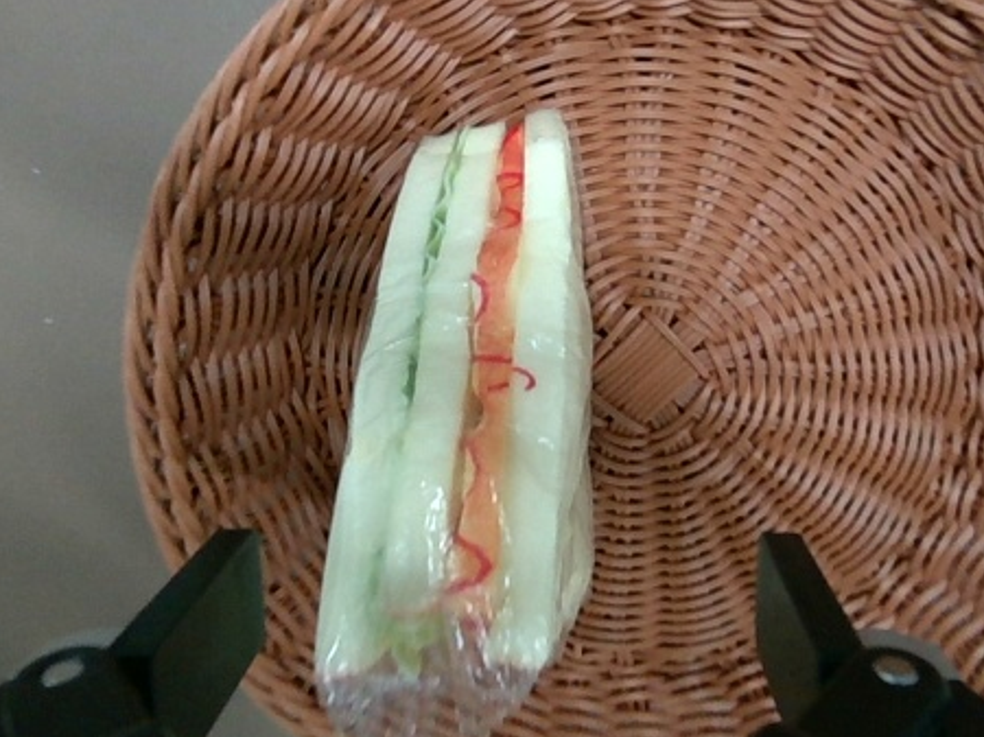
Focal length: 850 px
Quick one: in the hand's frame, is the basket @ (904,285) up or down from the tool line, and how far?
Move 3.1 cm up.
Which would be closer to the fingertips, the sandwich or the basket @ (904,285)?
The nearer one: the sandwich.
